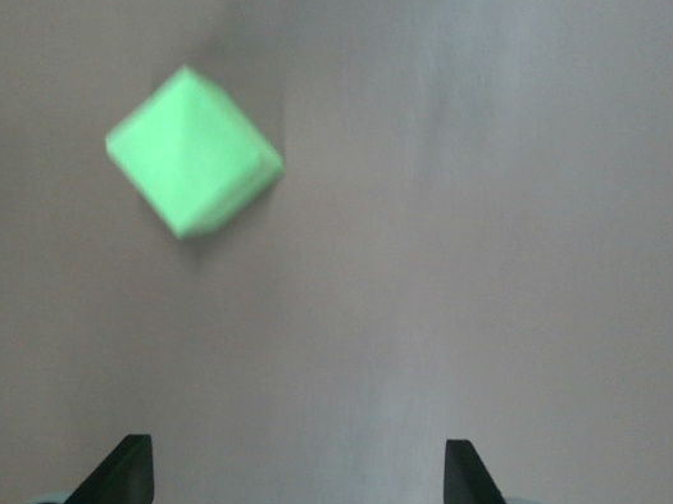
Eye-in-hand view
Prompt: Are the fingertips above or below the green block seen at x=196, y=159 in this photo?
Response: below

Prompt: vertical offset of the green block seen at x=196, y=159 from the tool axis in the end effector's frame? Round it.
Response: up: 4 inches

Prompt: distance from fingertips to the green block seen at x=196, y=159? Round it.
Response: 6 inches

